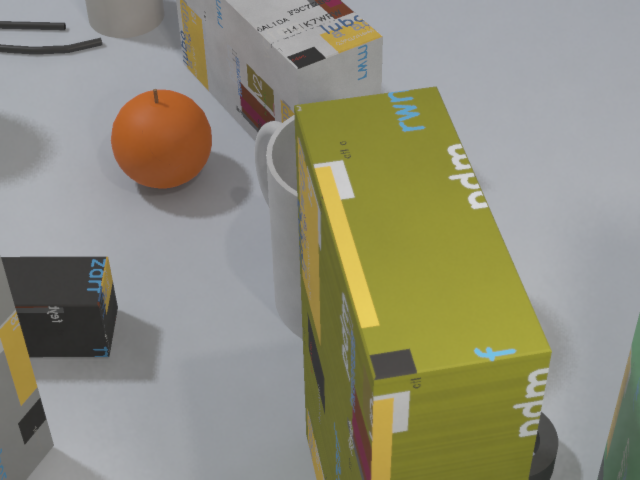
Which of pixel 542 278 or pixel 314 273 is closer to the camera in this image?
pixel 314 273

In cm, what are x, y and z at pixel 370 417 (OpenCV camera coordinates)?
(1.8, 6.2, 42.1)

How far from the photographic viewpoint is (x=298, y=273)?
26.75 inches

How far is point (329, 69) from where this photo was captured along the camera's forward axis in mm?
754

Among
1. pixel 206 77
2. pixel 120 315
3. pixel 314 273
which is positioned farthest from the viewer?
pixel 206 77

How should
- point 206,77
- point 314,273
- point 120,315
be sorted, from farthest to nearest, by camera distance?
point 206,77 > point 120,315 > point 314,273

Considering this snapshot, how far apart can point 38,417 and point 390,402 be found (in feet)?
0.945

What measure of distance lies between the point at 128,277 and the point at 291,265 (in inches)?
5.08

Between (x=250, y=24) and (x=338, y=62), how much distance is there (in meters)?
0.065

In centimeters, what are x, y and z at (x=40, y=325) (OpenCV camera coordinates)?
(-15.9, 4.9, 68.9)

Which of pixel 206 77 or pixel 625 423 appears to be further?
pixel 206 77

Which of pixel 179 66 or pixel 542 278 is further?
pixel 179 66

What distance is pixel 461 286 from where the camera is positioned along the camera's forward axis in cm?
43.0

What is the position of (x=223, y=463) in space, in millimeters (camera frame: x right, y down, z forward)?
(-52, 121, 656)

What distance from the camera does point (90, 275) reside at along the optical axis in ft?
2.274

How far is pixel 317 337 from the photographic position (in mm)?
545

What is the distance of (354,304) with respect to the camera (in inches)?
16.71

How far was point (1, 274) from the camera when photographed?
56.6 centimetres

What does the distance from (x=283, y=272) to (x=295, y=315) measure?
0.099ft

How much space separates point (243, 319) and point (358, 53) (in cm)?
18.2

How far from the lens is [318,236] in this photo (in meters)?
0.489

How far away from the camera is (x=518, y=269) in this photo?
2.482 ft

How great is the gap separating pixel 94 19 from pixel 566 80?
0.364 metres
